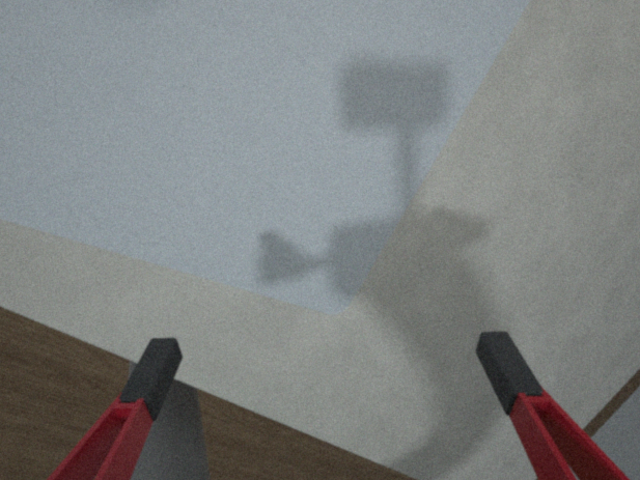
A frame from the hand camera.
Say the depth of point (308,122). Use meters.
Looking through the camera, point (308,122) is about 0.229 metres away.
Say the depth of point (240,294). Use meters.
Looking through the camera, point (240,294) is about 0.258 metres away.
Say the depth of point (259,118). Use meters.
Looking through the camera, point (259,118) is about 0.215 metres away.
